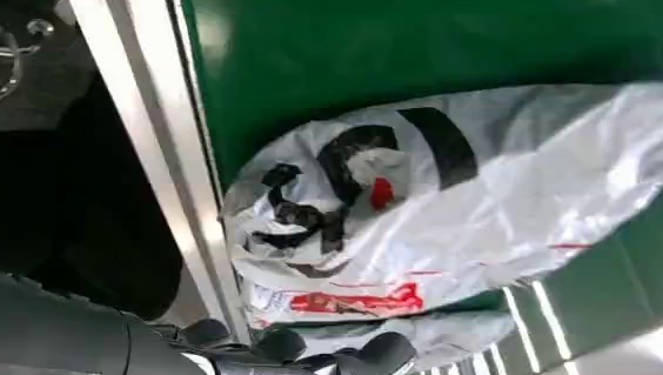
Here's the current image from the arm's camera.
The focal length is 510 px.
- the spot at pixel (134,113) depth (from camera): 26 centimetres
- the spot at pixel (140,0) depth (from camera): 21 centimetres
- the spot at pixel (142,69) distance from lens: 24 centimetres
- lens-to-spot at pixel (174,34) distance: 23 centimetres
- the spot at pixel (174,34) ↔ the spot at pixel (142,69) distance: 3 centimetres
